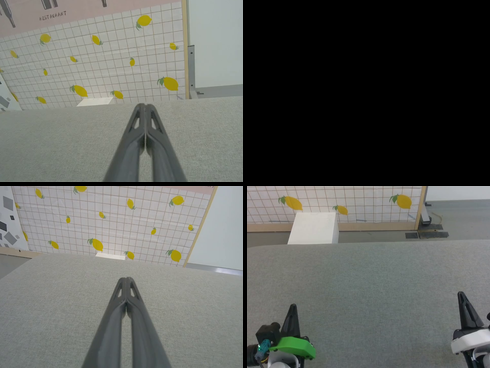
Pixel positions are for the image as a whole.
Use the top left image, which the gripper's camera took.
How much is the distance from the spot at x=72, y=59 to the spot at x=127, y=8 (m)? I'd say 0.450 meters.
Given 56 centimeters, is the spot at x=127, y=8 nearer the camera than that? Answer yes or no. No.
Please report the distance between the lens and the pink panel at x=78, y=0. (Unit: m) 0.848 meters, roughly.
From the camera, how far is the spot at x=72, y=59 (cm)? Close to 101.5 centimeters.
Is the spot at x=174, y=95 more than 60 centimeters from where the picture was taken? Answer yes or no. Yes.
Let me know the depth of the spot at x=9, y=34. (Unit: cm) The spot at x=9, y=34 sits about 105.1 centimeters away.
